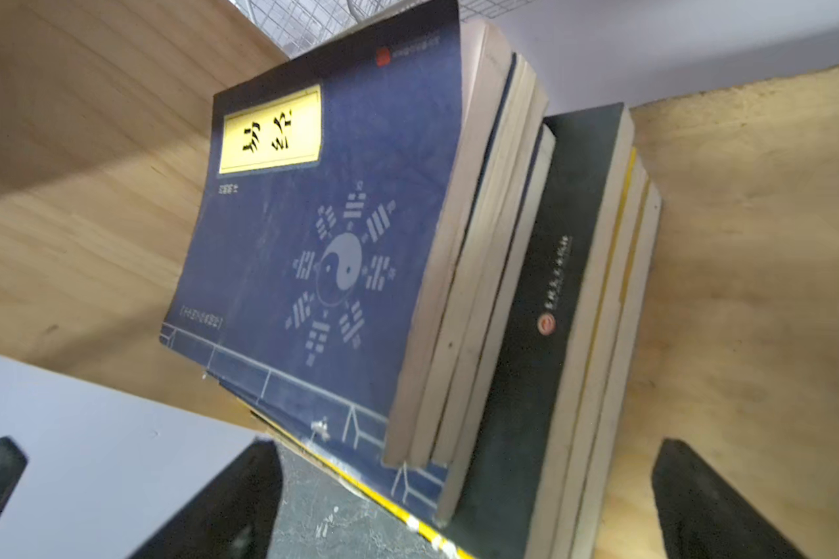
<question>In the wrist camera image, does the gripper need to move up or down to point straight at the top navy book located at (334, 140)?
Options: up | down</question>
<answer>up</answer>
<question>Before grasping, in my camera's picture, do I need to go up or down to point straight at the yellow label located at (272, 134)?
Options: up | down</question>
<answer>up</answer>
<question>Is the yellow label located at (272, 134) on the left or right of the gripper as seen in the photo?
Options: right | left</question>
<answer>left</answer>
